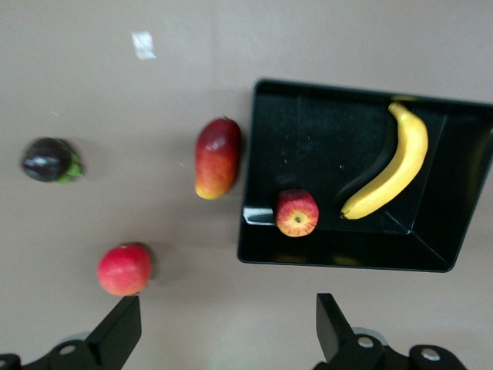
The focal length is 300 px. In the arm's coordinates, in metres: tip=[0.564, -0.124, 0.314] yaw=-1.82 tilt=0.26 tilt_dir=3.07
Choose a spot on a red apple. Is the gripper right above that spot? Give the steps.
Red apple: pixel (296, 210)
Where the gripper would land: (231, 168)
Error right in the image ~ 0.091 m
Error up in the image ~ -0.062 m
Image right, in the arm's axes = (cos(yaw), sin(yaw)) = (cos(-1.82), sin(-1.82)) = (-0.247, -0.969)
Image up, in the arm's axes = (-sin(yaw), cos(yaw)) = (0.969, -0.247)
Move = error right * image right + error up * image up = 0.091 * (-0.247, -0.969) + (-0.062) * (0.969, -0.247) = (-0.083, -0.073) m
New position = tip + move = (0.564, -0.124) + (-0.083, -0.073) = (0.481, -0.197) m
Length of the move = sqrt((-0.083)**2 + (-0.073)**2) = 0.111 m
Lined up (within 0.02 m)? 0.111 >= 0.02, so no
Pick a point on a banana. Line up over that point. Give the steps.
Banana: pixel (403, 169)
Where the gripper would land: (231, 168)
Error right in the image ~ 0.255 m
Error up in the image ~ -0.014 m
Image right, in the arm's axes = (cos(yaw), sin(yaw)) = (cos(-1.82), sin(-1.82)) = (-0.247, -0.969)
Image up, in the arm's axes = (-sin(yaw), cos(yaw)) = (0.969, -0.247)
Move = error right * image right + error up * image up = 0.255 * (-0.247, -0.969) + (-0.014) * (0.969, -0.247) = (-0.077, -0.244) m
New position = tip + move = (0.564, -0.124) + (-0.077, -0.244) = (0.487, -0.368) m
Length of the move = sqrt((-0.077)**2 + (-0.244)**2) = 0.256 m
Lined up before moving (within 0.02 m)? 0.256 >= 0.02, so no
